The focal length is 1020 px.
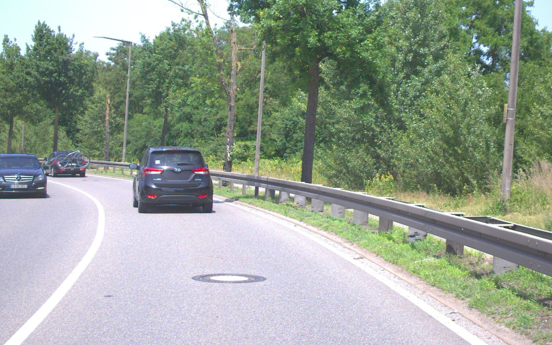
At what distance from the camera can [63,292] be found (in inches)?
419

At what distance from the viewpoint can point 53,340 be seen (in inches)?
318

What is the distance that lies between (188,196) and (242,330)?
1482 centimetres

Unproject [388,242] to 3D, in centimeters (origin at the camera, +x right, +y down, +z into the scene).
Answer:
(166, 103, 1507)

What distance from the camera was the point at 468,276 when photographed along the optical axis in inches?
438

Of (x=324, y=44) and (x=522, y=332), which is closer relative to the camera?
(x=522, y=332)

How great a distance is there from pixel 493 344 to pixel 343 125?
103 ft

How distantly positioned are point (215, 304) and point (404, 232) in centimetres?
705

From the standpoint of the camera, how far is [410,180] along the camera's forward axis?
35053mm

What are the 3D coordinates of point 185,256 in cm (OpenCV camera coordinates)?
(-125, 117, 1415)

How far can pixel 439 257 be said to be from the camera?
42.3 ft

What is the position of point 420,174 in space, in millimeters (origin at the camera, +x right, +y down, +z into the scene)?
(4946, 57, 34689)

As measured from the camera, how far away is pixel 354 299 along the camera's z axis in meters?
10.2

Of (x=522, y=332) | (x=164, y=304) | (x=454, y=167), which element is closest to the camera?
(x=522, y=332)

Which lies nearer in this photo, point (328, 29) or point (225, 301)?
point (225, 301)

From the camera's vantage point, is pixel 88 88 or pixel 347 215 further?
pixel 88 88

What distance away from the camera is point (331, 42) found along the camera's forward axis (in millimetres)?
25576

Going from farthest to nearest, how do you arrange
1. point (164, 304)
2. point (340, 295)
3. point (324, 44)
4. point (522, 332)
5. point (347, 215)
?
point (324, 44), point (347, 215), point (340, 295), point (164, 304), point (522, 332)

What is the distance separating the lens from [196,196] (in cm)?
2322

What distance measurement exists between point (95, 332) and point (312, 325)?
1.85m

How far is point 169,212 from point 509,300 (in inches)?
581

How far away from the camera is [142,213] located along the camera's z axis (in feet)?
76.8

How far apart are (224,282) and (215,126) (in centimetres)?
6752
